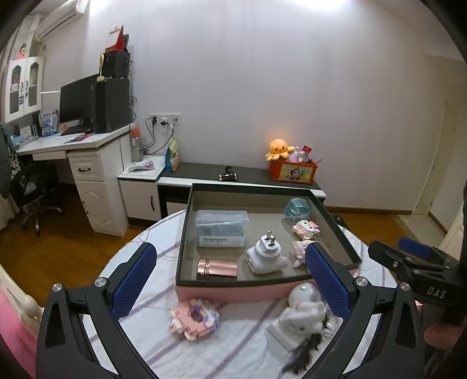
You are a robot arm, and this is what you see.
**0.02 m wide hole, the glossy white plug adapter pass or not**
no

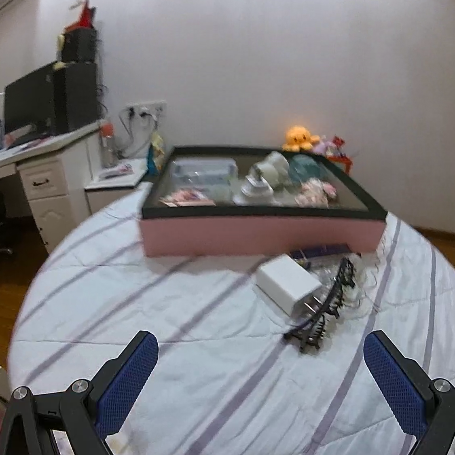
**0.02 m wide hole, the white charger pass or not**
no

